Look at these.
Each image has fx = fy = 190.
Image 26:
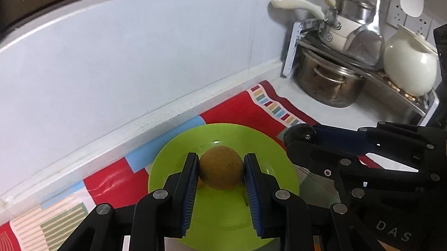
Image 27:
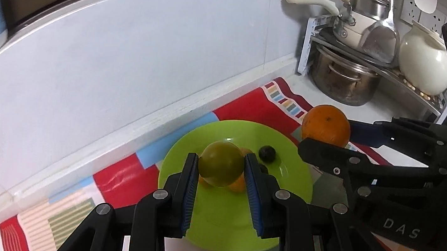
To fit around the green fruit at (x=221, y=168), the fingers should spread 2.8 centimeters.
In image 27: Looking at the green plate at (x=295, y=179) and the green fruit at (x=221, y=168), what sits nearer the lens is the green fruit.
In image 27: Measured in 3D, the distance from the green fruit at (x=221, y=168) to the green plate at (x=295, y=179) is 19.3 centimeters.
